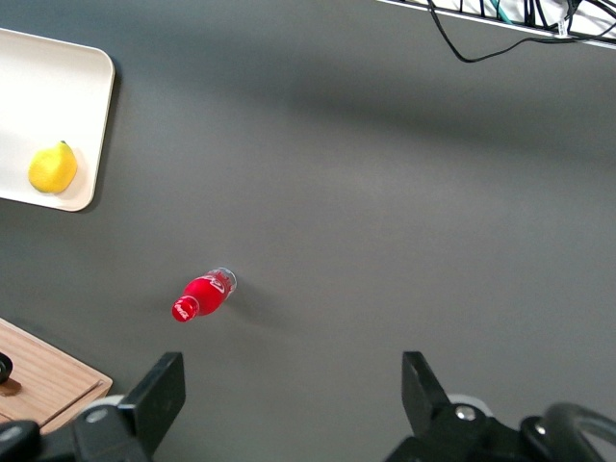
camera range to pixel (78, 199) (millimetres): 645
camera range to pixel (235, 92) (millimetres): 622
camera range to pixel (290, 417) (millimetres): 680
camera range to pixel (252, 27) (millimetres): 612
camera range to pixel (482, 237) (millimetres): 635
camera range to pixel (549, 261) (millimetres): 637
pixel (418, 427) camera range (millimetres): 123
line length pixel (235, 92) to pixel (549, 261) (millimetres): 586
